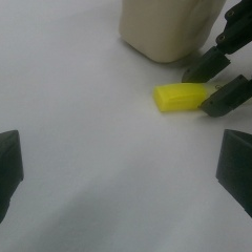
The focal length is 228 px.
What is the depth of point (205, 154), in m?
0.17
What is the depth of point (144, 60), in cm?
24.3
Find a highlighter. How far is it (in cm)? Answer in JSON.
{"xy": [178, 97], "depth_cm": 18.9}
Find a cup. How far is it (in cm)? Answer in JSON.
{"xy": [169, 26], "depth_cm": 20.3}
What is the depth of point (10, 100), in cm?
18.9
